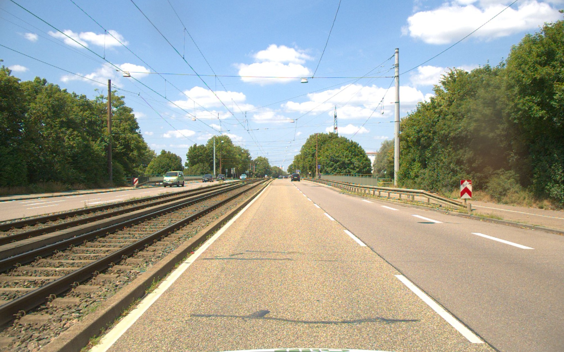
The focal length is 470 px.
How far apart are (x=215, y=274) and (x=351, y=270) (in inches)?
82.7

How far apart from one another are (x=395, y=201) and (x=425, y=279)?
20787mm

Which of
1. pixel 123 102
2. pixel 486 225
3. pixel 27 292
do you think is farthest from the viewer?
pixel 123 102

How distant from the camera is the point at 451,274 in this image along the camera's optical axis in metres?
7.26

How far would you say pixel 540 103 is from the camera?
20.0 m

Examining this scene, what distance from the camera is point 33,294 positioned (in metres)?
5.37

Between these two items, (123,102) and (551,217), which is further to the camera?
(123,102)

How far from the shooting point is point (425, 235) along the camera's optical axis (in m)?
12.2

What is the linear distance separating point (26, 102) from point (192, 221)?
34.0 meters

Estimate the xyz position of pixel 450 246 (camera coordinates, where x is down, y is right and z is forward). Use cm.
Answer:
(153, 357, 1036)

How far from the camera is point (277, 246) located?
32.1 feet

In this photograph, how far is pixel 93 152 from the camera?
1973 inches

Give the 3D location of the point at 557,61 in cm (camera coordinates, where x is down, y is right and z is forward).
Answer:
(-424, 1081, 1891)

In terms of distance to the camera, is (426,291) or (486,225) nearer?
(426,291)

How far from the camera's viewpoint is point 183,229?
1224 centimetres

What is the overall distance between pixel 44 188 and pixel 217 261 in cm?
3896

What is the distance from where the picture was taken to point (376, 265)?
26.2 ft

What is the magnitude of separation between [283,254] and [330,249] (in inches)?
44.2

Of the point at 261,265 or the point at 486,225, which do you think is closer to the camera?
the point at 261,265

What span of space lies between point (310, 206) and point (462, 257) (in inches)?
522

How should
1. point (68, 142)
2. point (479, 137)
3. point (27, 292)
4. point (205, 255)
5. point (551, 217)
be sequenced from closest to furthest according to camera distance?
1. point (27, 292)
2. point (205, 255)
3. point (551, 217)
4. point (479, 137)
5. point (68, 142)

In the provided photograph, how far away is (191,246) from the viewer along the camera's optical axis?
904 cm

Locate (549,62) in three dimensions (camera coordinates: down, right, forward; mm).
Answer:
(-4281, 10662, 19249)
